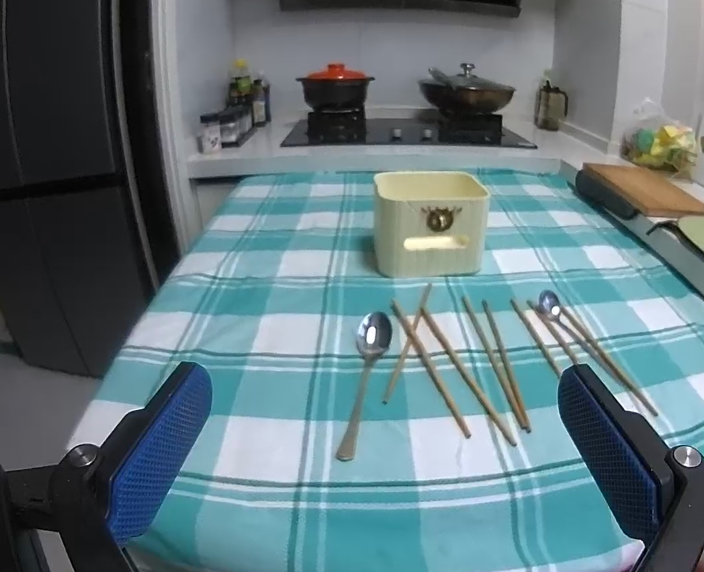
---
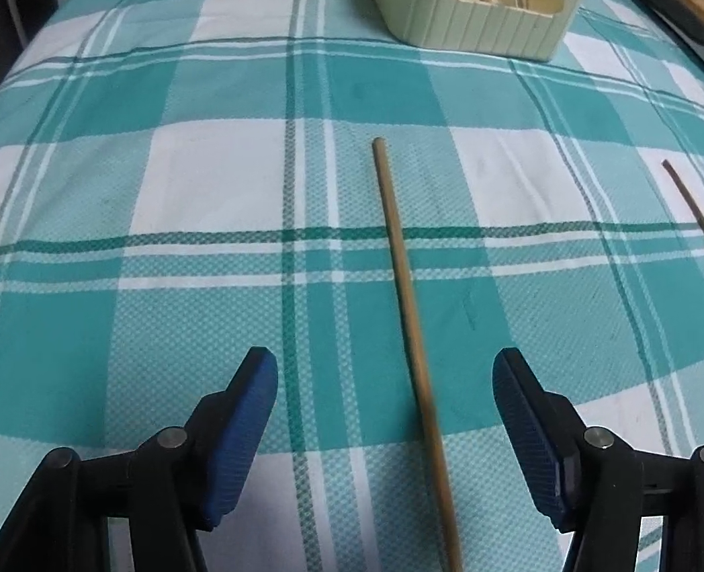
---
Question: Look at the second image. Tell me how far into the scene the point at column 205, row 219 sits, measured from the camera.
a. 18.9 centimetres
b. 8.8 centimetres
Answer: a

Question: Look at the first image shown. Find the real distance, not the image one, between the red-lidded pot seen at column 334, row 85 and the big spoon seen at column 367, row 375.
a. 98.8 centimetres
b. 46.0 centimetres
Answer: a

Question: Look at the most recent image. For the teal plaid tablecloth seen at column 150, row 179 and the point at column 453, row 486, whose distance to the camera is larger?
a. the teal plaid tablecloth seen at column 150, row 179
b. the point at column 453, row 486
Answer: a

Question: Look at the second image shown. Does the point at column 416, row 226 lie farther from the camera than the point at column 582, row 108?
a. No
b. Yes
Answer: a

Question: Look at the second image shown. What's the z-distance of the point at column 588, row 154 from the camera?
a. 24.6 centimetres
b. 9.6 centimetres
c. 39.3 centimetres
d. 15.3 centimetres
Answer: a

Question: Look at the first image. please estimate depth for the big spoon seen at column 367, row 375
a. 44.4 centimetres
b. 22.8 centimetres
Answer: a

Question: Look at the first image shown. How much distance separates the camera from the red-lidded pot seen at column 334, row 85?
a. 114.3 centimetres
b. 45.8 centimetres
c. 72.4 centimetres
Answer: a

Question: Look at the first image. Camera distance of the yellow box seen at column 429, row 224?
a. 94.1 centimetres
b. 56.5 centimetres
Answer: b

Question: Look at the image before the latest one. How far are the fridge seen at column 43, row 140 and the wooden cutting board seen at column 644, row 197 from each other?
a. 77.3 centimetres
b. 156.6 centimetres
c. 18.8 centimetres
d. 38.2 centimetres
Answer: b

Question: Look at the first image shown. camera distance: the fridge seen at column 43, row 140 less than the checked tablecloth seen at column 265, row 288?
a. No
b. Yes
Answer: a

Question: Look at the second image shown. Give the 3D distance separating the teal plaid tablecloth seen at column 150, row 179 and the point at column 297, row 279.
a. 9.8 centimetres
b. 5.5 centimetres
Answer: a

